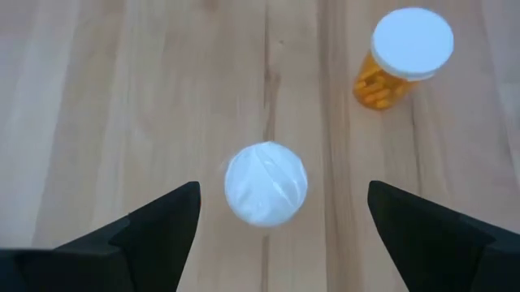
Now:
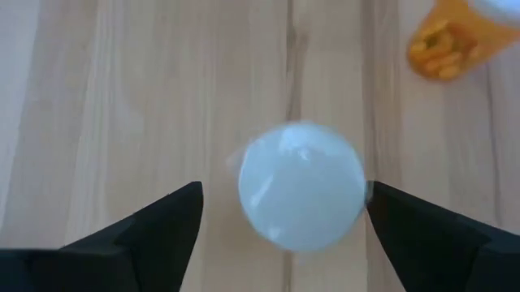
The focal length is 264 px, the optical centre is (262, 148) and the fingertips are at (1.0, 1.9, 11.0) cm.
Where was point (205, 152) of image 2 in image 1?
[200, 165]
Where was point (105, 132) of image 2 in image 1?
[122, 149]
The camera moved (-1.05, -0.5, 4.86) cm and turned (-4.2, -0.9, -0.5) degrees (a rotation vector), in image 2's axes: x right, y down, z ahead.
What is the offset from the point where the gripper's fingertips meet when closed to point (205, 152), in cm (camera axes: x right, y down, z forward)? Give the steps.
Same point in image 1: (200, 165)
Lens distortion: small
Without the rotation = (200, 165) rotated by (4.2, 0.9, 0.5) degrees = (204, 145)
Shift in y = 145 - 152 = -7 px, too small to triangulate
Estimated depth ≈ 16.7 cm
Right of the camera = (x - centre x) · depth / focal length = (205 - 262) · 16.7 / 264 = -3.6 cm
Down from the camera = (y - centre y) · depth / focal length = (152 - 148) · 16.7 / 264 = 0.3 cm
From the fingertips = (right, down, depth) - fingertips = (-3.6, 0.3, 16.7) - (1.0, 1.9, 11.0) = (-4.6, -1.6, 5.7) cm
Would the fingertips close on that exact spot? no
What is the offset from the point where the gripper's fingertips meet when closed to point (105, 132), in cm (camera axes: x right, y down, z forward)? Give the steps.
Same point in image 1: (122, 149)
Lens distortion: small
Without the rotation = (122, 149) rotated by (4.2, 0.9, 0.5) degrees = (127, 128)
Shift in x = 127 - 105 = 22 px
Pixels from centre = 127 - 262 = -135 px
Depth = (focal length · move right - pixels from centre · move ahead) / shift = (264 · (-1.05) - (-135) · 4.86) / 22 = (-277.2 - (-656.1)) / 22 = 378.9 / 22 = 17.2 cm
Right of the camera = (x - centre x) · depth / focal length = (105 - 262) · 17.2 / 264 = -10.2 cm
Down from the camera = (y - centre y) · depth / focal length = (132 - 148) · 17.2 / 264 = -1.0 cm
From the fingertips = (right, down, depth) - fingertips = (-10.2, -1.0, 17.2) - (1.0, 1.9, 11.0) = (-11.2, -2.9, 6.2) cm
Would the fingertips close on that exact spot? no
